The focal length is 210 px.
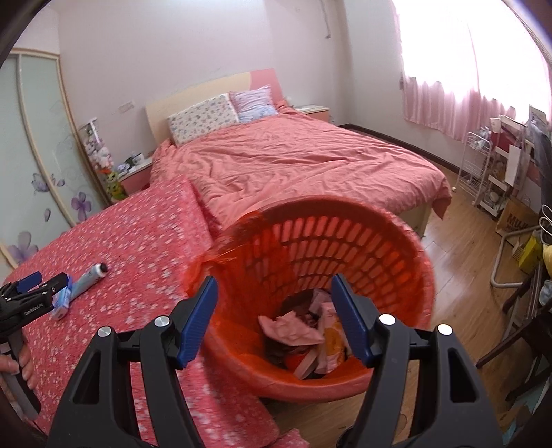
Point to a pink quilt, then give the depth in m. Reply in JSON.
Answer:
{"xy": [293, 162], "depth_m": 1.037}

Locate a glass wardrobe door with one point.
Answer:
(38, 155)

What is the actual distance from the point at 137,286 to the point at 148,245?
80 millimetres

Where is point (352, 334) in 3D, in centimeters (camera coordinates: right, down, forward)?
(3.3, 4.6, 7.7)

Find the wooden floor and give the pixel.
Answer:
(459, 248)

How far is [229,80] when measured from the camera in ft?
6.000

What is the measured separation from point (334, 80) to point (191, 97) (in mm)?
1855

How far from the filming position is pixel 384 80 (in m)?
1.844

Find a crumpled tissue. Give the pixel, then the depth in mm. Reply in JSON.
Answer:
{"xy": [290, 326], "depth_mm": 342}

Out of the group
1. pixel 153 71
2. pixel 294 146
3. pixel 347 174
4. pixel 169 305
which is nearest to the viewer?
pixel 169 305

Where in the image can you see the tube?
(88, 276)

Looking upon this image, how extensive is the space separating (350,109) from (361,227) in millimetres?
2987

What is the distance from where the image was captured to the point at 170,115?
1759 millimetres

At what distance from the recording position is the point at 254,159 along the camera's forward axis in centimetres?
116.2

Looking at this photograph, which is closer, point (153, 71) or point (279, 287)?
point (279, 287)

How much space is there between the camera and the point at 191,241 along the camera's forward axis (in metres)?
0.315

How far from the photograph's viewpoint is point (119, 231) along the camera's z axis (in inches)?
13.35

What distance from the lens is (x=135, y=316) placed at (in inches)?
7.47

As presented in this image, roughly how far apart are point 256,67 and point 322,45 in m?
0.982

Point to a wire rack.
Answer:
[483, 172]

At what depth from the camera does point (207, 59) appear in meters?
1.654

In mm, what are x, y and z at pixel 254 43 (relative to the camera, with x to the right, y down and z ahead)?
(-229, -2018, 1716)

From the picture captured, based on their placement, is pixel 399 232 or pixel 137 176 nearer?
pixel 399 232
